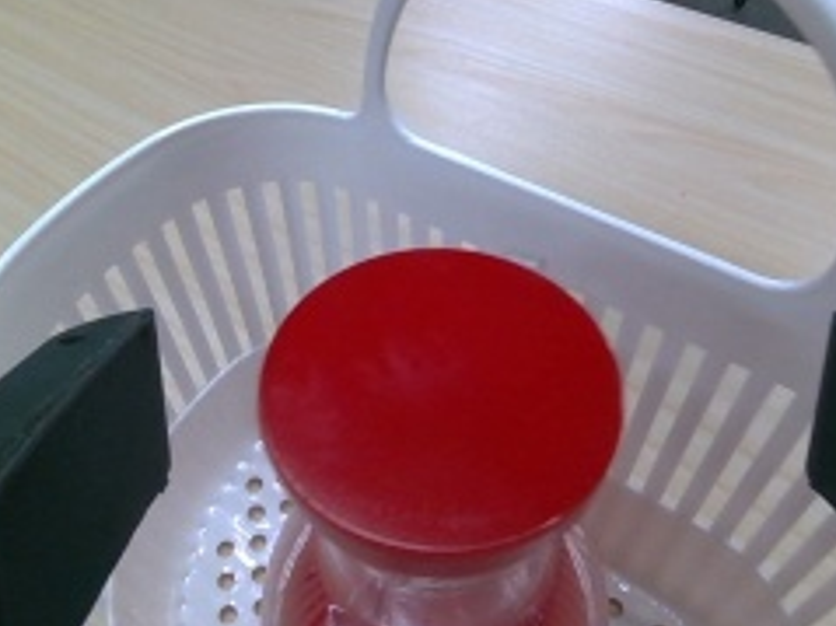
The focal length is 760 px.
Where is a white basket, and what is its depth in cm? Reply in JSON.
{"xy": [767, 620], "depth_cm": 16.3}
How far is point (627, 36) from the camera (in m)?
0.363
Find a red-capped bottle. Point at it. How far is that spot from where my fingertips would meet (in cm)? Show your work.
Where the fingertips would meet: at (478, 340), depth ≈ 11.2 cm
Red-capped bottle: at (442, 375), depth ≈ 9.1 cm
Ahead = object depth - fingertip depth = 9.1 - 11.2 = -2.1 cm
Right of the fingertips ≈ -0.6 cm
Down from the fingertips ≈ 0.3 cm
Distance = sqrt(ahead^2 + right^2 + down^2) = sqrt((-2.1)^2 + (-0.6)^2 + 0.3^2) = 2.2 cm
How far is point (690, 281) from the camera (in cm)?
13.0
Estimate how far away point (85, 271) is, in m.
0.145
